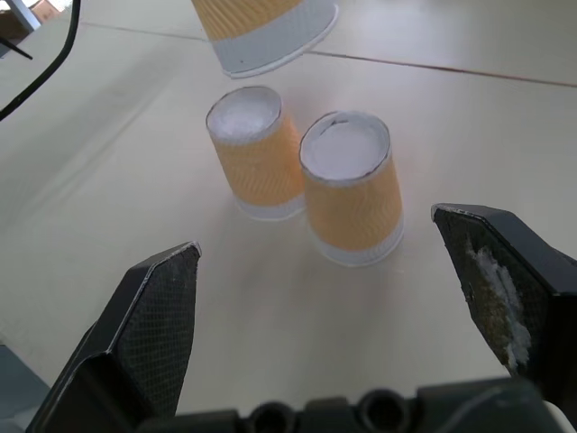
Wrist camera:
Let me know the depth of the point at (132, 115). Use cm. 39.4 cm
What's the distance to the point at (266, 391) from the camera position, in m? 0.212 m
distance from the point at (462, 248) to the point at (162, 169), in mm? 303 mm
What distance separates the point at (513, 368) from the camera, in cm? 6.8 cm
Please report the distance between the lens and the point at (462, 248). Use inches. 3.4 in
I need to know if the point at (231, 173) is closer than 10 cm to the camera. Nope
